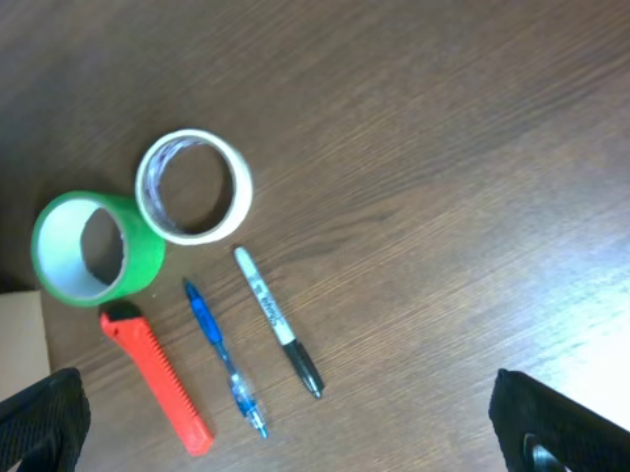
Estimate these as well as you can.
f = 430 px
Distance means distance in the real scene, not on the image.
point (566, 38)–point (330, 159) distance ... 0.188 m
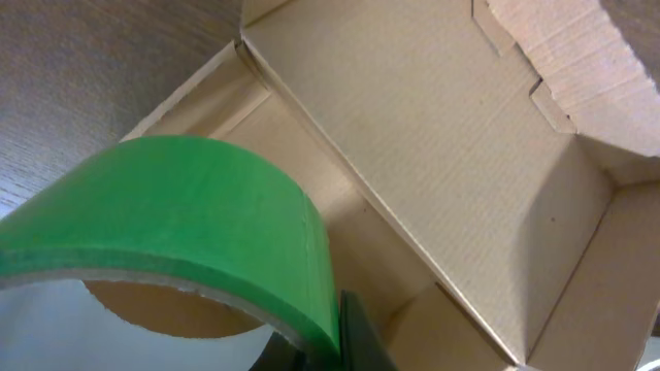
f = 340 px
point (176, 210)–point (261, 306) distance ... 0.025 m
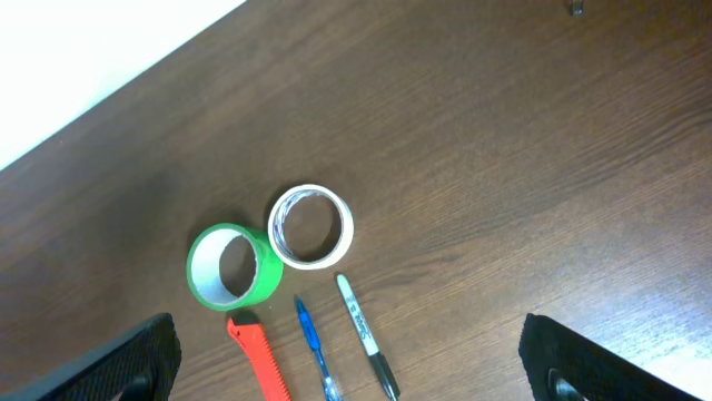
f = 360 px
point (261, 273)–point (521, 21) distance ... 0.385 m
